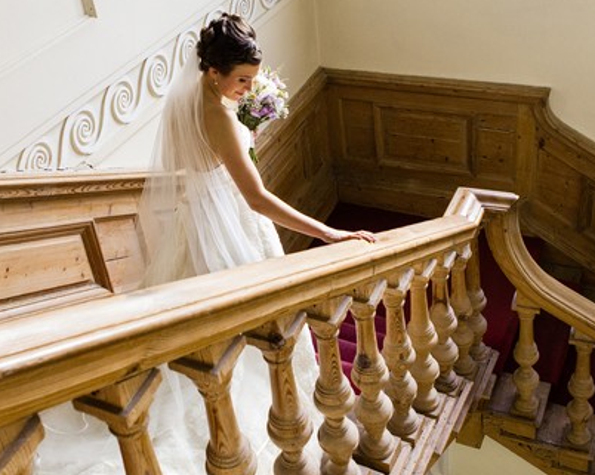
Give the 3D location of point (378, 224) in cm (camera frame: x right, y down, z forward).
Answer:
(54, -9, 544)

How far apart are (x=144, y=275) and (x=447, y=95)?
8.52 ft

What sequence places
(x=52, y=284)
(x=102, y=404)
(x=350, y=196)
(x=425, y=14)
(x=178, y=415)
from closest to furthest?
(x=102, y=404), (x=178, y=415), (x=52, y=284), (x=425, y=14), (x=350, y=196)

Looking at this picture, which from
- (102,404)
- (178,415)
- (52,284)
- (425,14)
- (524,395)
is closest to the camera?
(102,404)

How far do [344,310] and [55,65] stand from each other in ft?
5.75

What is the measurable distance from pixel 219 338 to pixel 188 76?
1835 millimetres

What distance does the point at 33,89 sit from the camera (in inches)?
111

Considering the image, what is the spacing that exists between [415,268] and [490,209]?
659 mm

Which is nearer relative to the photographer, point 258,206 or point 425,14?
point 258,206

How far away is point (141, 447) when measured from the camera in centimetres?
114

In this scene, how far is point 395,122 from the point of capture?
5.21 meters

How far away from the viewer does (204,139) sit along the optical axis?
2.89 metres

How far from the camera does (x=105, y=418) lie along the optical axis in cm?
109

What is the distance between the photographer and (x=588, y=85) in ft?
14.8

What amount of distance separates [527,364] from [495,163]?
2023 mm

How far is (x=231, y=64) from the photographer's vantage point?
8.89ft

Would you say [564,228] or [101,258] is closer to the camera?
[101,258]

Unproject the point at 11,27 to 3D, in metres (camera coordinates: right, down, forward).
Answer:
(-0.98, -0.72, 2.70)

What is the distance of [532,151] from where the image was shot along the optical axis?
4869 millimetres

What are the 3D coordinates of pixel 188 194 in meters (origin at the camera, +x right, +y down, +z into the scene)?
(-0.40, -0.16, 2.96)

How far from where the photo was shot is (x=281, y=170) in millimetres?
4836

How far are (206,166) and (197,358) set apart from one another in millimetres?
1812

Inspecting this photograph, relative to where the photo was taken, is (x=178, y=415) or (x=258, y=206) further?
(x=258, y=206)
